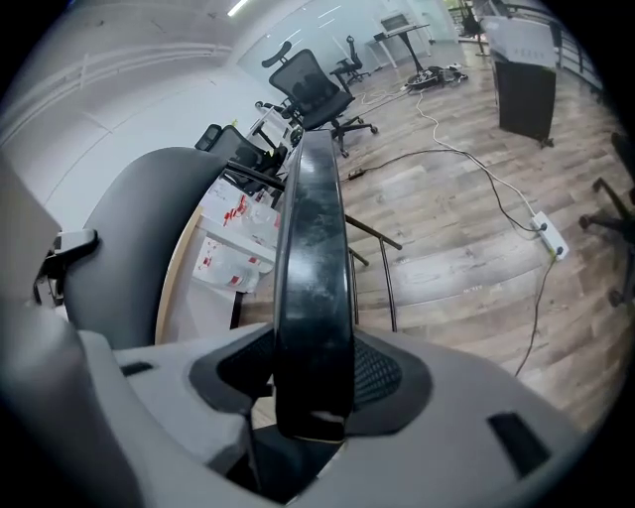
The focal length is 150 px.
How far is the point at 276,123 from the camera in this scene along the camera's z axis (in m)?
3.13

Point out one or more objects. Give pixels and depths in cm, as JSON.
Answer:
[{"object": "seat panel", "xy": [316, 259], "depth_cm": 9.4}]

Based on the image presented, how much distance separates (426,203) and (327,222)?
2.940 feet

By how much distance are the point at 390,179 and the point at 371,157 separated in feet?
1.16

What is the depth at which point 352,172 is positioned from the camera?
3.797 ft

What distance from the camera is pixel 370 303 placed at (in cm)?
70.1

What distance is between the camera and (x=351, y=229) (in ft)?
3.12

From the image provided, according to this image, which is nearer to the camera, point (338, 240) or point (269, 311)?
point (338, 240)

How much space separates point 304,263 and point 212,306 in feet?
5.04

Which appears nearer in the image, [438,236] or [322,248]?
[322,248]

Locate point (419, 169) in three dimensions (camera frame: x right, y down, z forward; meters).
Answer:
(0.718, -0.546, 0.768)

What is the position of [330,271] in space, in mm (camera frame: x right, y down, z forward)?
(14, 11, 91)

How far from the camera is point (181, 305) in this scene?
368mm

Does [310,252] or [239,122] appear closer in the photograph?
[310,252]

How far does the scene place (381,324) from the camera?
2.050ft

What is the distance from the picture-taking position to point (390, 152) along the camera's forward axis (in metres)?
0.97

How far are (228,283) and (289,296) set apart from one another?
4.675 feet

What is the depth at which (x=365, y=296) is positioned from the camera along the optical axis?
73.2cm
